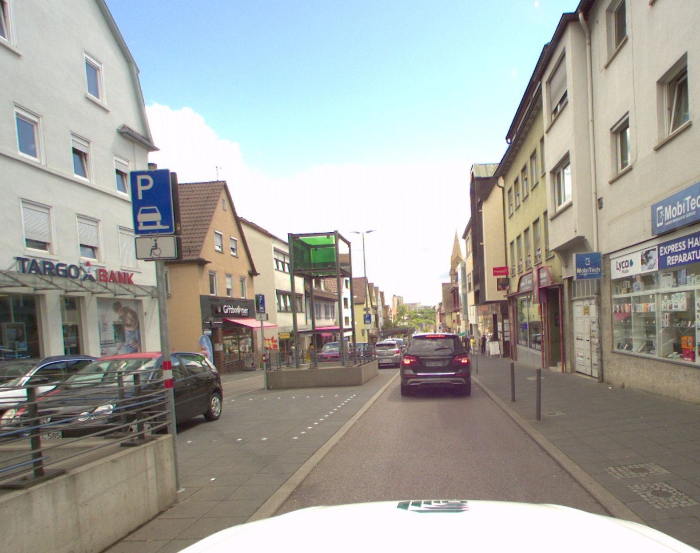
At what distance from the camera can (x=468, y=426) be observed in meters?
6.96

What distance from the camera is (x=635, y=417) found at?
6.10 m

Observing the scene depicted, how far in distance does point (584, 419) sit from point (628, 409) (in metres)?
1.02

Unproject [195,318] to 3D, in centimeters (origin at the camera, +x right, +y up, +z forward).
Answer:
(-810, -239, 2524)

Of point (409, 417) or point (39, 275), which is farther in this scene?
point (39, 275)

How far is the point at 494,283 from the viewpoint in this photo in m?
26.5

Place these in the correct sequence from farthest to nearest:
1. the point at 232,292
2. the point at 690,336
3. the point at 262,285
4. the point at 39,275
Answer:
the point at 262,285, the point at 232,292, the point at 39,275, the point at 690,336

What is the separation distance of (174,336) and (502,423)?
2186cm

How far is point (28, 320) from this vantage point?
60.2 ft

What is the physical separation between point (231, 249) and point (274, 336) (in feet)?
29.3

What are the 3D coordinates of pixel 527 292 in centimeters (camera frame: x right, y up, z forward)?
(816, -67, 1870)

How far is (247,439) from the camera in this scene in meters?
6.97

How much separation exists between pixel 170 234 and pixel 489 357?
1038 inches

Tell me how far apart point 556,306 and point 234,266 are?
21.0m

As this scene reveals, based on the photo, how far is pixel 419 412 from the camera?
8579 mm

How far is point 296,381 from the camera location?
1490 cm

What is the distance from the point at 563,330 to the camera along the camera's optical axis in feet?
44.7

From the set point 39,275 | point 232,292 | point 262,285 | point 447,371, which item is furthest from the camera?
point 262,285

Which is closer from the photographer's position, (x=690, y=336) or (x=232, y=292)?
(x=690, y=336)

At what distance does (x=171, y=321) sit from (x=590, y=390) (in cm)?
2221

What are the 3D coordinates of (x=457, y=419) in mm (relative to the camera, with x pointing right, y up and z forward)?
(2036, -2650, 7629)

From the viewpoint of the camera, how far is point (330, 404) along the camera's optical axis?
10.2 meters

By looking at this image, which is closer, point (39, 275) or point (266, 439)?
point (266, 439)
